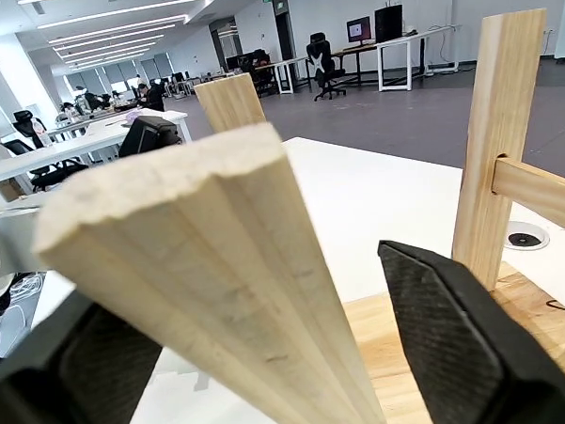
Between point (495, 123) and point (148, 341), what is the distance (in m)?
0.20

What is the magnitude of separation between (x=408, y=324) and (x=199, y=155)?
71 mm

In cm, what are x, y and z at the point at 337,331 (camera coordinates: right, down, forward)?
(1.5, 3.2, 7.5)

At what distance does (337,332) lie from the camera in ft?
0.24

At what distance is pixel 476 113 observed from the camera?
168 mm

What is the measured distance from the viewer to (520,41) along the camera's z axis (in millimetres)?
143

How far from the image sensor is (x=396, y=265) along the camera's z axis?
3.28 inches

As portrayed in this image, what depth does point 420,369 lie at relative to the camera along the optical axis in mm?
72

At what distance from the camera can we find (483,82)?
0.15 meters

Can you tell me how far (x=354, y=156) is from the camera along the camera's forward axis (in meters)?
0.63

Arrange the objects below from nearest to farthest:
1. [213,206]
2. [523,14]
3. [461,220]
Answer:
[213,206] < [523,14] < [461,220]

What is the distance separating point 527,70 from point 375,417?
0.602ft

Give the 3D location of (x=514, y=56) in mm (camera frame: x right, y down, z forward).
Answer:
(117, -78, 145)

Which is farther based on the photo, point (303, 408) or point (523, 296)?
point (523, 296)

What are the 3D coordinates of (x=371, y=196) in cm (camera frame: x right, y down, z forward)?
(14.6, -2.6, 46.3)

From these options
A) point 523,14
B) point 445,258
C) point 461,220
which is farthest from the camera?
point 461,220

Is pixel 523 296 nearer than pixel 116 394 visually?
No

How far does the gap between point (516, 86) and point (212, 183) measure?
18.1cm

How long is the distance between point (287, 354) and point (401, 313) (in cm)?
3.7

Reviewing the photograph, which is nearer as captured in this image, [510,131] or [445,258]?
[445,258]

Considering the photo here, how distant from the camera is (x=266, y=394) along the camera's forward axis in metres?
0.07

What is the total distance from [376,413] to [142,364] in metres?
0.09

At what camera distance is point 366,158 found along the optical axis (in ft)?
2.00
